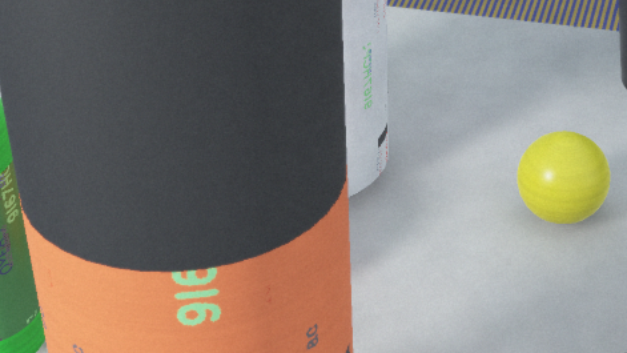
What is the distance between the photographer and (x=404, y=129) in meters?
0.711

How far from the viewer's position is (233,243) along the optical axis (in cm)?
37.5

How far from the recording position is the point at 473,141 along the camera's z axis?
70.0cm

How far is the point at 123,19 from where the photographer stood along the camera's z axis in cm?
33.7

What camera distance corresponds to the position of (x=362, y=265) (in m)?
0.627

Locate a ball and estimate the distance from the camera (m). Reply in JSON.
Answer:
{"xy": [563, 177], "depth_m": 0.619}
